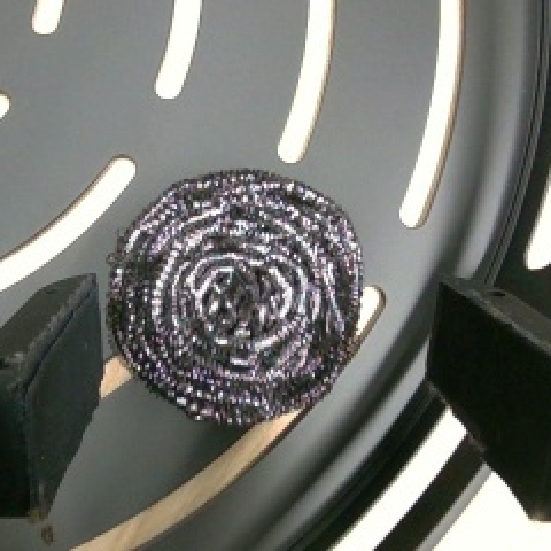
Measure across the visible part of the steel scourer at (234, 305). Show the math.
Physical size: about 5.5 cm
Endpoints: (234, 171), (234, 425)
Apparent size = 425 - 171 = 254 px
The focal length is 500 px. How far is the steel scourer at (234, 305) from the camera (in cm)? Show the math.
Distance = focal length * physical size / apparent size = 500 * 5.5 / 254 = 10.8 cm
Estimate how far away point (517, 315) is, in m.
0.08
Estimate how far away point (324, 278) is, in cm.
10.5
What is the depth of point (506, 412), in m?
0.08
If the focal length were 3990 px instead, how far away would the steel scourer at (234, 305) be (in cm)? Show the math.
Distance = focal length * physical size / apparent size = 3990 * 5.5 / 254 = 86.4 cm
